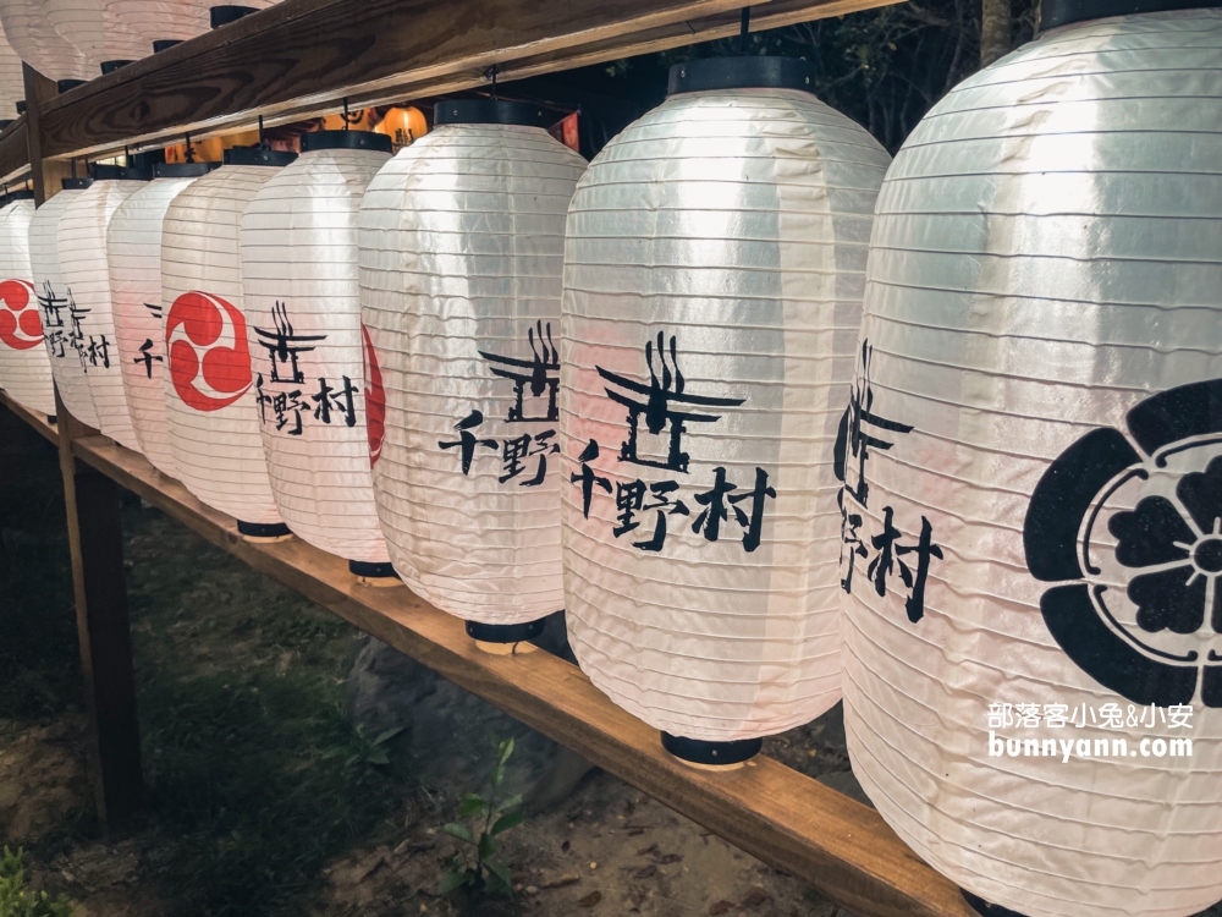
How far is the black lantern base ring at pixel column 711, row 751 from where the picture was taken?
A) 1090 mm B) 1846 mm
A) 1090 mm
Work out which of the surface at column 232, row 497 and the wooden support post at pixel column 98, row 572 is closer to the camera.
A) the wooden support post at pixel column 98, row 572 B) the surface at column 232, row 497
B) the surface at column 232, row 497
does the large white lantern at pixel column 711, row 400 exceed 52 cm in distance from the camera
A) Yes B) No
A) Yes
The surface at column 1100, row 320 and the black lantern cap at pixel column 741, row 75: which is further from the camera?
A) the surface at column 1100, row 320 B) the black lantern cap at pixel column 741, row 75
B) the black lantern cap at pixel column 741, row 75
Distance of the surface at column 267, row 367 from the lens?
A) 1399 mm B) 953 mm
A) 1399 mm
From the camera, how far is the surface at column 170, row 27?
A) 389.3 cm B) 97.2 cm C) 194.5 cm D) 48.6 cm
C) 194.5 cm
